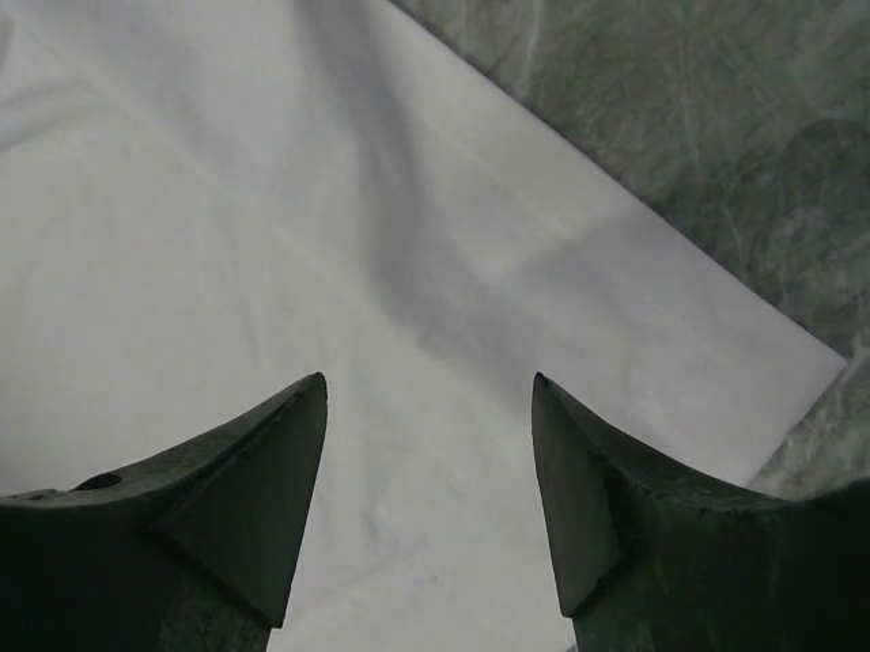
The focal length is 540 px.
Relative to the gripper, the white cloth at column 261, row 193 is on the left.
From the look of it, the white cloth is 9.1 inches from the camera.
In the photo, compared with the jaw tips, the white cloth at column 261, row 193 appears higher.
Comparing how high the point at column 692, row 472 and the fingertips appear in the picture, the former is lower.
